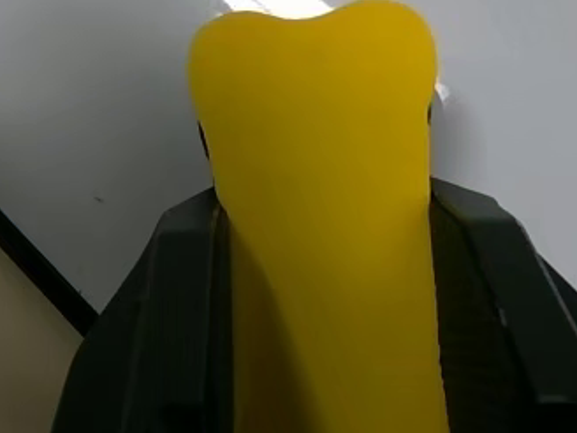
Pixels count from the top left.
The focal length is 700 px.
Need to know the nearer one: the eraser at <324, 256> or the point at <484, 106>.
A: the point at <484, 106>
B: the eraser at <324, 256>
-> B
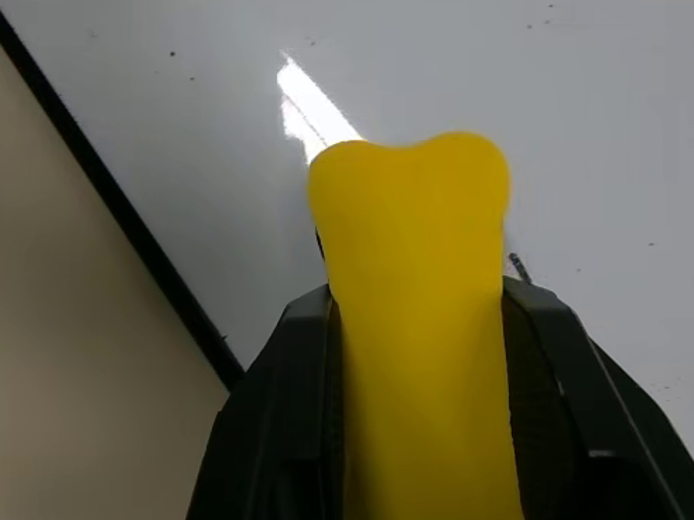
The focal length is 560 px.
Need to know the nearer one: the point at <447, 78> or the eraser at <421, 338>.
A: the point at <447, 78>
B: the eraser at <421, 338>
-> B
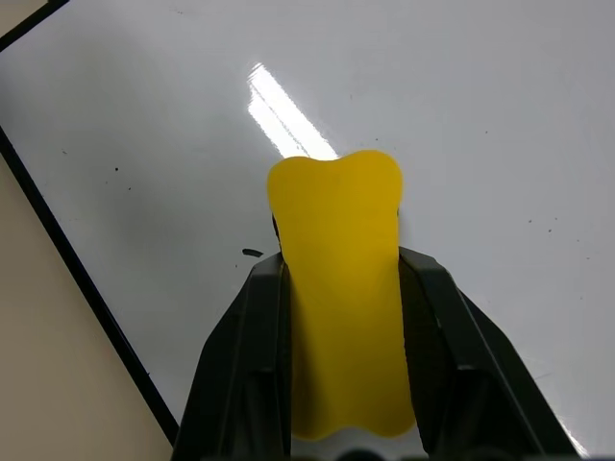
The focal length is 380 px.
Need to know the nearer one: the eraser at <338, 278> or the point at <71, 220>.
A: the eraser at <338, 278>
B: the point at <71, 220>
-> A
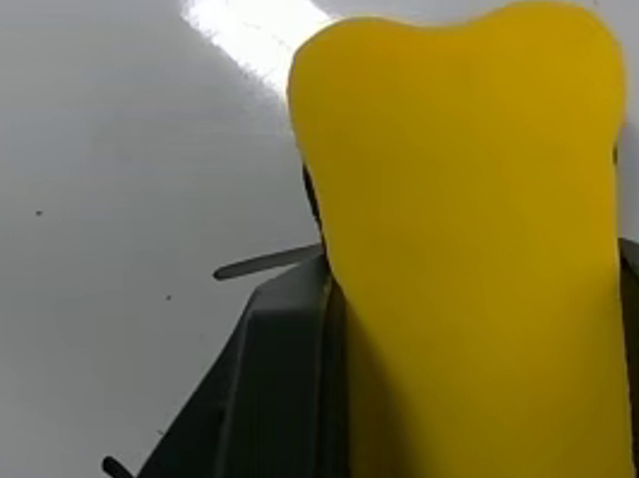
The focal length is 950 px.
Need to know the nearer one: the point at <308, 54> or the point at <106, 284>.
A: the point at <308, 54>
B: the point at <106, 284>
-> A
